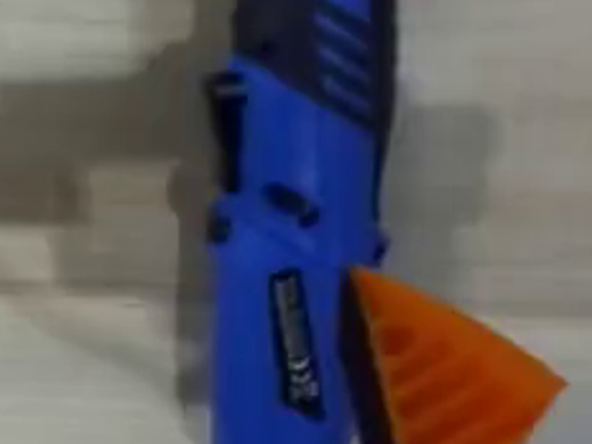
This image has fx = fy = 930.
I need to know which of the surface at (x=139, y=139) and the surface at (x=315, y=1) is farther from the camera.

surface at (x=139, y=139)

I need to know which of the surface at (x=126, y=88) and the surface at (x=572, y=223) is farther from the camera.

surface at (x=572, y=223)

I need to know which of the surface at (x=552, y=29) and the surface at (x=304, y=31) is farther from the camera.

surface at (x=552, y=29)

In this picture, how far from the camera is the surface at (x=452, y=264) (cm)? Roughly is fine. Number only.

33

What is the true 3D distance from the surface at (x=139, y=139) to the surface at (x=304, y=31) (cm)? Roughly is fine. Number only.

7

